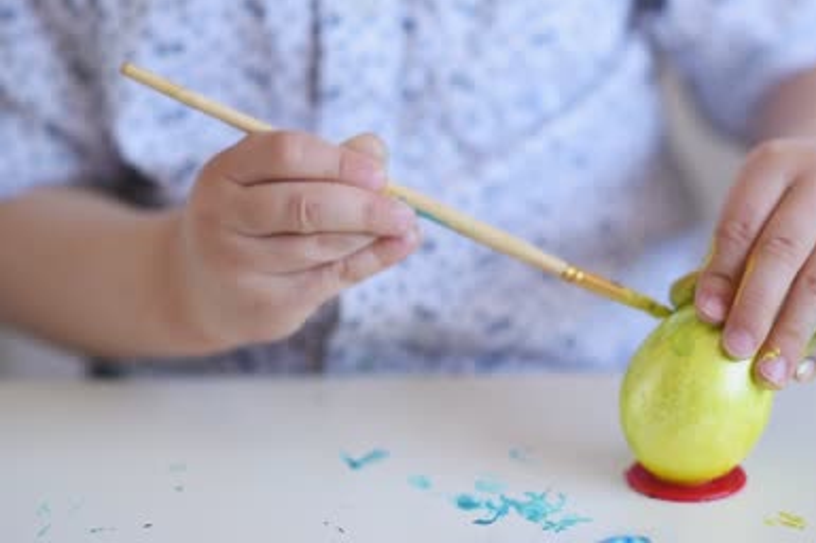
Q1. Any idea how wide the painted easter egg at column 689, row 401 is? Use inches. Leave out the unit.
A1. 1.7

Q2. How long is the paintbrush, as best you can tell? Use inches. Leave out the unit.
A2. 6.9

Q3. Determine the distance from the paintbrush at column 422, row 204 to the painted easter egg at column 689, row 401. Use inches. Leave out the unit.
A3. 3.8

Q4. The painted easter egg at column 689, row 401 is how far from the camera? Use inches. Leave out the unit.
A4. 21.5

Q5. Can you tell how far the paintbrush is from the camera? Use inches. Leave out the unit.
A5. 22.2

